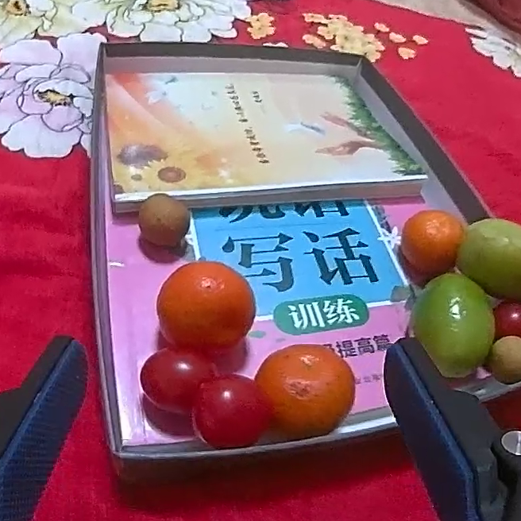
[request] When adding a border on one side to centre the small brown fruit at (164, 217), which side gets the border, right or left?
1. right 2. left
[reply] 2.
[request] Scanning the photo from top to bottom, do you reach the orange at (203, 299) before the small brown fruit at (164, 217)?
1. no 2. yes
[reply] 1.
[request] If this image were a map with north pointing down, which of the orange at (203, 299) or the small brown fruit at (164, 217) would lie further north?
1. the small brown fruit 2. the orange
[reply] 2.
